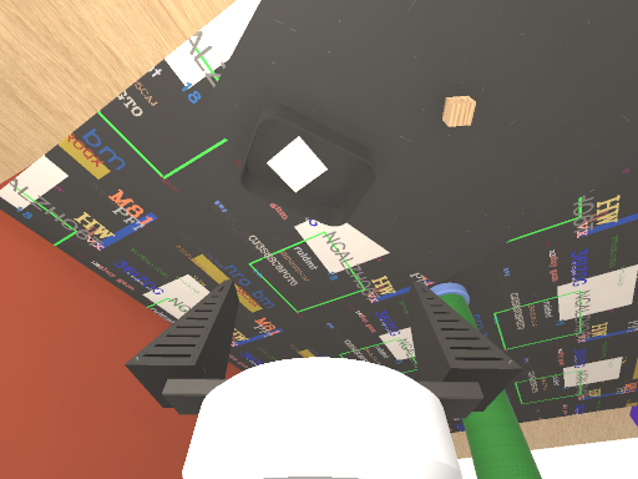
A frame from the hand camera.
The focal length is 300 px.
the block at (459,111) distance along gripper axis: 0.283 meters
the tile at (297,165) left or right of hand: left
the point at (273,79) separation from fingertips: 0.318 meters
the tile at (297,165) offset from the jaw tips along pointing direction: 0.304 meters
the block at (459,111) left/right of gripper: right
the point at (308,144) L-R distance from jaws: 0.021 meters left
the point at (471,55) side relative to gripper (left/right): right
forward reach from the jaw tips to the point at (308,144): 0.307 meters
